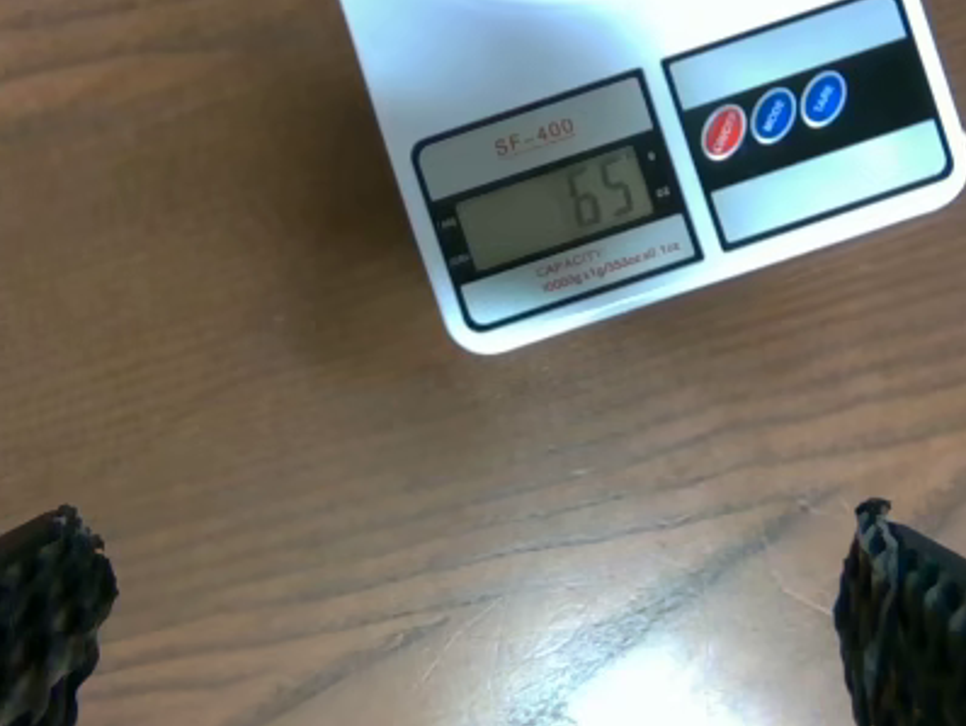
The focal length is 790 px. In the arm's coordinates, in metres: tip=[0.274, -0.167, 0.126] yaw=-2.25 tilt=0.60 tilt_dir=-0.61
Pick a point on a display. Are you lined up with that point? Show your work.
Display: at (586, 197)
Spot straight below the gripper: (495, 475)
Offset right in the picture ≈ 0.024 m
Offset up in the picture ≈ 0.076 m
Picture right, in the arm's axes = (cos(yaw), sin(yaw)) = (cos(-2.25), sin(-2.25)) = (-0.628, -0.778)
Picture up, in the arm's axes = (-sin(yaw), cos(yaw)) = (0.778, -0.628)
Move = offset right × picture right + offset up × picture up = 0.024 × (-0.628, -0.778) + 0.076 × (0.778, -0.628) = (0.044, -0.066) m
Goal = tip + move = (0.274, -0.167) + (0.044, -0.066) = (0.318, -0.233) m
Distance to move = √(0.044² + (-0.066)²) = 0.079 m
Lined up (within 0.02 m)? 0.079 ≥ 0.02, so no
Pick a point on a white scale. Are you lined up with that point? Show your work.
White scale: at (651, 59)
Spot straight below the gripper: (495, 475)
Offset right in the picture ≈ 0.043 m
Offset up in the picture ≈ 0.114 m
Picture right, in the arm's axes = (cos(yaw), sin(yaw)) = (cos(-2.25), sin(-2.25)) = (-0.628, -0.778)
Picture up, in the arm's axes = (-sin(yaw), cos(yaw)) = (0.778, -0.628)
Move = offset right × picture right + offset up × picture up = 0.043 × (-0.628, -0.778) + 0.114 × (0.778, -0.628) = (0.062, -0.105) m
Goal = tip + move = (0.274, -0.167) + (0.062, -0.105) = (0.336, -0.272) m
Distance to move = √(0.062² + (-0.105)²) = 0.122 m
Lined up (within 0.02 m)? 0.122 ≥ 0.02, so no
